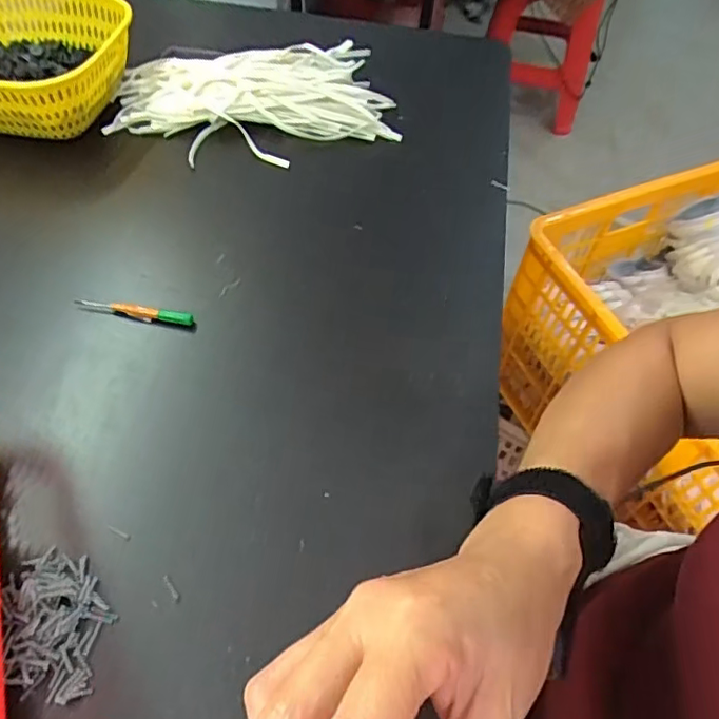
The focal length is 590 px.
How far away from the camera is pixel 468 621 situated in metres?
0.197

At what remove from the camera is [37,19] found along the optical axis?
0.693m

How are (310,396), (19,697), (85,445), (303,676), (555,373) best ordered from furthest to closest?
(555,373) > (310,396) > (85,445) > (19,697) > (303,676)

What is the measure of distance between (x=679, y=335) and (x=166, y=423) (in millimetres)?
357

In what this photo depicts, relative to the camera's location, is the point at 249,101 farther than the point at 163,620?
Yes

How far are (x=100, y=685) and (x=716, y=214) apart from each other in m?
1.016

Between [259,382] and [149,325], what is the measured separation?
0.104 meters

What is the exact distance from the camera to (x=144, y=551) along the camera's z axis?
0.372 metres

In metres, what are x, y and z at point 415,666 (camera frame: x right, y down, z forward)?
(0.017, 0.095, 0.182)

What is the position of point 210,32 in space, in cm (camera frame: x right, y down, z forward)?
(-24.9, -54.5, 97.8)

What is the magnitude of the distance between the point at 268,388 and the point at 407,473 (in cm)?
13.1

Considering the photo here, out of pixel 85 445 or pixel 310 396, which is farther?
pixel 310 396

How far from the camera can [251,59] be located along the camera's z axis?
0.675m

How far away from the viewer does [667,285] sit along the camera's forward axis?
2.907ft

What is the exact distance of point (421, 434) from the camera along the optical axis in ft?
1.463

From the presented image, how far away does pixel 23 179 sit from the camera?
0.613m

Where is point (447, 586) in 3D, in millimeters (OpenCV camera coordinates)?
(31, 79, 205)

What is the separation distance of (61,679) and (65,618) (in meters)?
0.032

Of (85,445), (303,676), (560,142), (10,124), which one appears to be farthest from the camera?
(560,142)

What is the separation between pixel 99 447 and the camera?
42.1 centimetres

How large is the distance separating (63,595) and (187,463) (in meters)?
0.111

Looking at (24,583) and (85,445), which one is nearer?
(24,583)

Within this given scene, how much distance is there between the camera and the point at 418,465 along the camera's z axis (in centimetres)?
43.0
